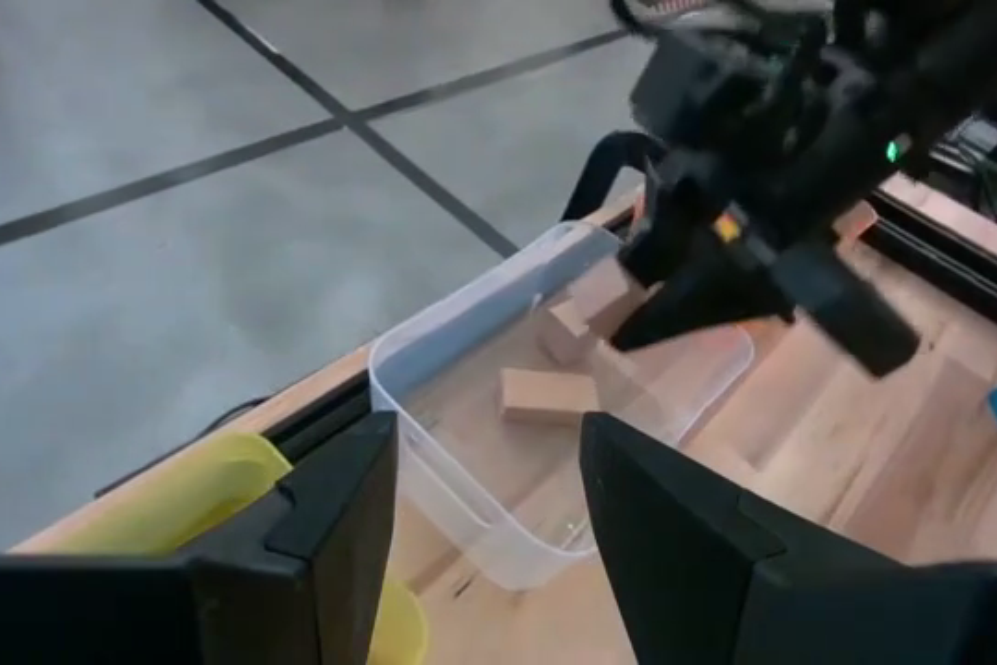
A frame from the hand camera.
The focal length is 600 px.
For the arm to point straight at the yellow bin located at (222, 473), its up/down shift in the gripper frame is 0.097 m down.
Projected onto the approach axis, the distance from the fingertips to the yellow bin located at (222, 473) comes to 0.140 m.
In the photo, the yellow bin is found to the left of the gripper.
